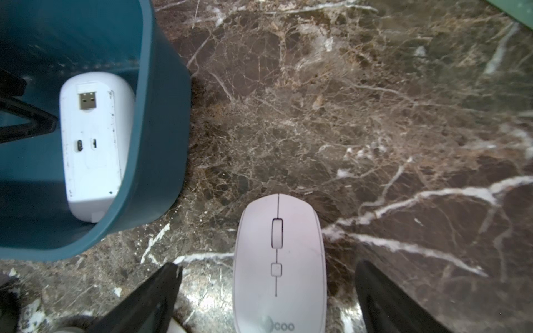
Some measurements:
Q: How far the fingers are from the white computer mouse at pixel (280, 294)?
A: The white computer mouse is 1 inch away.
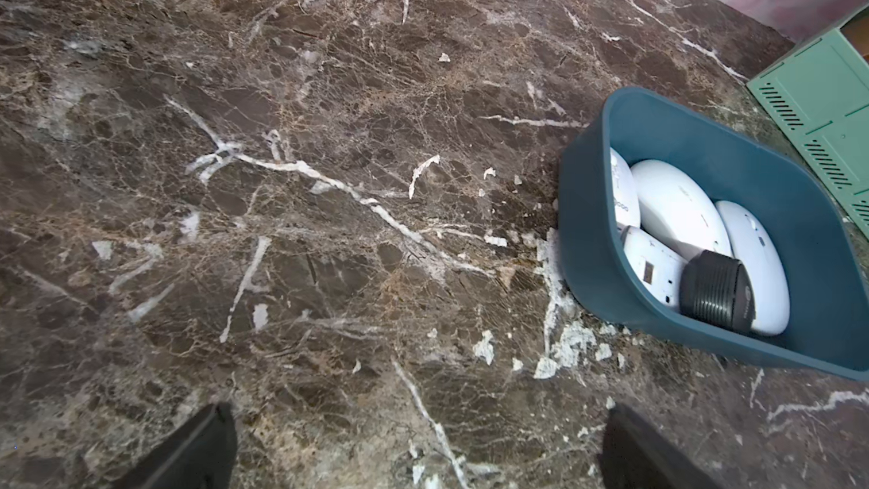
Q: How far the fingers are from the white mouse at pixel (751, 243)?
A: The white mouse at pixel (751, 243) is 14 inches away.
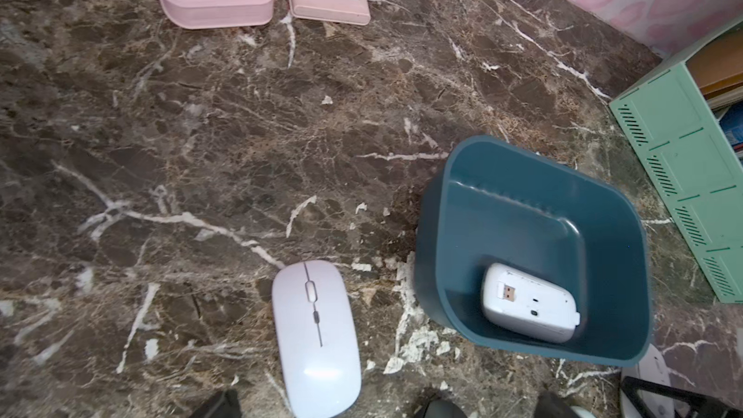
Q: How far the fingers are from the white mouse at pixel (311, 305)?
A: The white mouse at pixel (311, 305) is 6 inches away.
